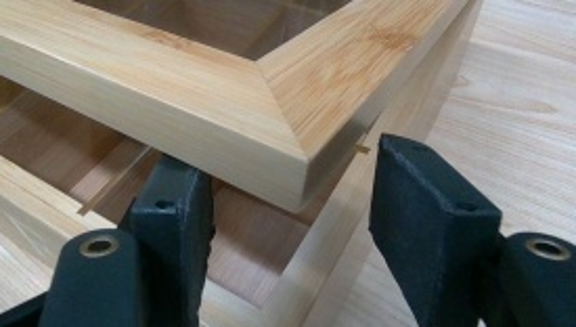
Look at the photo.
1. What's the range from the camera to the box at (x=281, y=319)? No need to be exact.
Around 127 mm
2. depth from camera for the spot at pixel (x=13, y=172)
No need to be exact.
Around 159 mm
3. From the camera's viewpoint, is the spot at pixel (x=340, y=246) closer in than the spot at pixel (x=170, y=177)?
No
4. What distance is there between the box at (x=281, y=319) and the spot at pixel (x=170, y=177)? No need to be exact.
Around 63 mm
5. Report the depth value at the spot at pixel (x=202, y=26). No need to be exact.
Around 255 mm
6. The spot at pixel (x=130, y=254) is how far from the camera? No need to be exact.
Around 65 mm
7. The spot at pixel (x=191, y=229) from the spot at pixel (x=130, y=254), distance? No need to be exact.
Around 13 mm
